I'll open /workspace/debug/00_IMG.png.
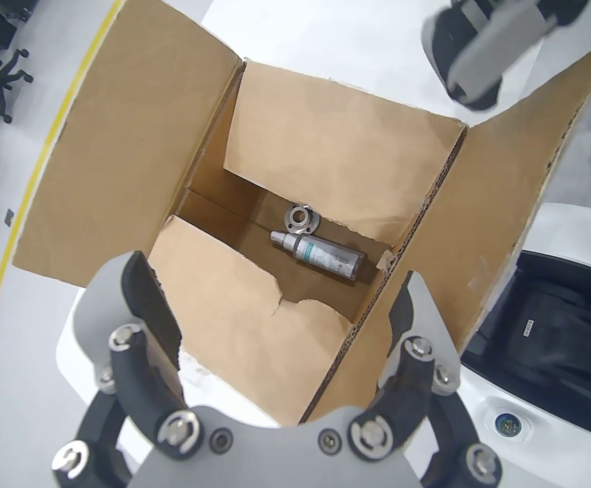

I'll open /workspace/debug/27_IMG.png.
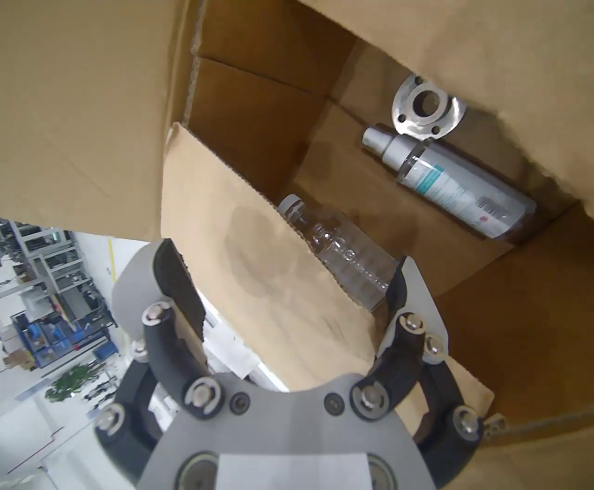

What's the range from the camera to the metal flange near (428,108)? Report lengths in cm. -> 17.3 centimetres
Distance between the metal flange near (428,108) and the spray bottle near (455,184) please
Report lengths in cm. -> 6.7 centimetres
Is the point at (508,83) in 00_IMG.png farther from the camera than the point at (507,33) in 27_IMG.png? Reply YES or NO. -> YES
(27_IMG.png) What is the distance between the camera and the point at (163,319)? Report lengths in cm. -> 7.5 centimetres
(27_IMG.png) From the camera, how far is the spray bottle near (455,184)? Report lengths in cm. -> 16.6 centimetres
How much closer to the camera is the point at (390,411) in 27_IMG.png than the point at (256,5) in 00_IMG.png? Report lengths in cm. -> 44.0 centimetres
